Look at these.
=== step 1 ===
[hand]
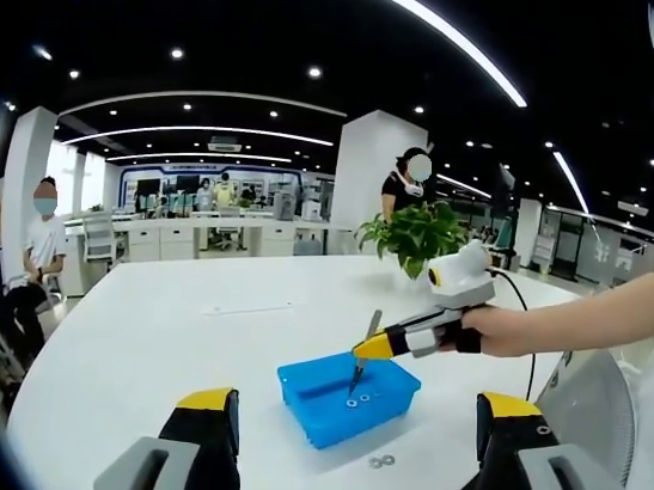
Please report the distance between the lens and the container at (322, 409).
Roughly 294 mm.
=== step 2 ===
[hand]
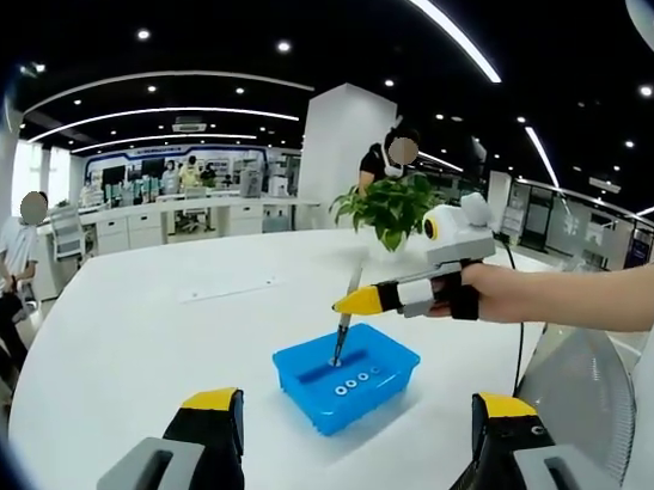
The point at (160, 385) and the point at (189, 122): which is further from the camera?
The point at (189, 122).
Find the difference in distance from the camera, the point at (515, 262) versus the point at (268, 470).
Roughly 951 mm.
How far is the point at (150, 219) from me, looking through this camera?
Roughly 2112 mm.
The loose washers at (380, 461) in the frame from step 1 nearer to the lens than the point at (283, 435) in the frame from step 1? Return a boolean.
True
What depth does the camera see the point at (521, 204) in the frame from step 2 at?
Roughly 4601 mm.
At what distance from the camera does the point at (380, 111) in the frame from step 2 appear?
Roughly 3267 mm.
